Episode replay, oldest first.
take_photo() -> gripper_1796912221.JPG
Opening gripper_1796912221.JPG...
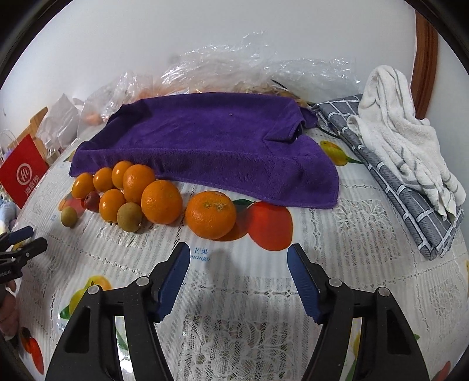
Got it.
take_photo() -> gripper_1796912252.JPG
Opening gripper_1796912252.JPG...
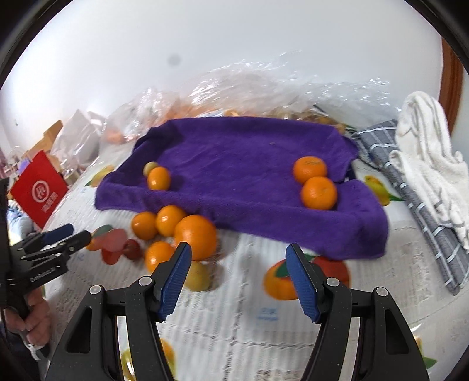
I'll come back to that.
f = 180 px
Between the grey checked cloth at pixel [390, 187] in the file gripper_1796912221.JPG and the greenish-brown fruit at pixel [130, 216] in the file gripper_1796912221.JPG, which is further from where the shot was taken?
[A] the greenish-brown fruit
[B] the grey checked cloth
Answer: B
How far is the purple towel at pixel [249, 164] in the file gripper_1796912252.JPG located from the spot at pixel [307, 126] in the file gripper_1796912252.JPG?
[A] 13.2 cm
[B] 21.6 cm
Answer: A
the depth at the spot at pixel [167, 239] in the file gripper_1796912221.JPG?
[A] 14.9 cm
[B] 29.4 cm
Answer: A
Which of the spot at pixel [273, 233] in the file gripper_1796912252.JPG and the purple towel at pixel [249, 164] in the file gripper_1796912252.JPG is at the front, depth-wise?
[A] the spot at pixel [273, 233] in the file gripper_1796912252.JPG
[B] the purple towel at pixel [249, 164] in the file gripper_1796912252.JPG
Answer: A
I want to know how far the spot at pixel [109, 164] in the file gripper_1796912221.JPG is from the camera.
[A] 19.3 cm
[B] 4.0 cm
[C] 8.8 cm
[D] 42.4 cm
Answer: A
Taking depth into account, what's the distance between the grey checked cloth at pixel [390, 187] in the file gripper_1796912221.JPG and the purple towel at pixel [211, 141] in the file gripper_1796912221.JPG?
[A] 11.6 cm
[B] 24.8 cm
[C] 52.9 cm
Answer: B
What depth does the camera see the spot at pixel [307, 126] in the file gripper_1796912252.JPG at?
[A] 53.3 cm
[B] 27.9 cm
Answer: B
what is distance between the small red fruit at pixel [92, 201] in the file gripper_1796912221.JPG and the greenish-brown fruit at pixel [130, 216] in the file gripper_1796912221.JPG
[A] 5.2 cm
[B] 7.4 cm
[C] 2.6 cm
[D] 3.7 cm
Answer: B
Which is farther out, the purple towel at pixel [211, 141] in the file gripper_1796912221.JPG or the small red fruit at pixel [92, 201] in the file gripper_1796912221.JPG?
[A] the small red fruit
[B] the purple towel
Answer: B
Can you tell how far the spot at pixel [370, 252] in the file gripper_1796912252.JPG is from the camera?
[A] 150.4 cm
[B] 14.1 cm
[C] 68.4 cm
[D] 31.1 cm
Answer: B
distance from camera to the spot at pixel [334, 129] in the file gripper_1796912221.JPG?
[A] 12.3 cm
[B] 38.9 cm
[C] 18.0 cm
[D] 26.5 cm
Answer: D
